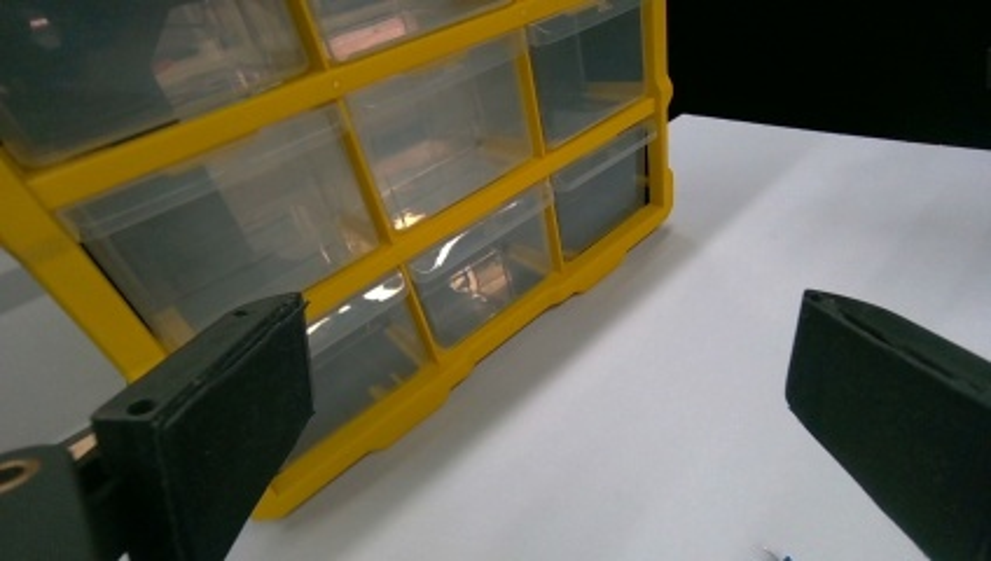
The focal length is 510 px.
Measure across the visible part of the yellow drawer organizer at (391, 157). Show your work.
Actual span ~ 36.2 cm
Edge pixels: (17, 259), (622, 259)
Apparent span = 622 - 17 = 605 px
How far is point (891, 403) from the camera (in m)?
0.071
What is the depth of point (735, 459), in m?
0.269
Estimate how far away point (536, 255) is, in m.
0.373
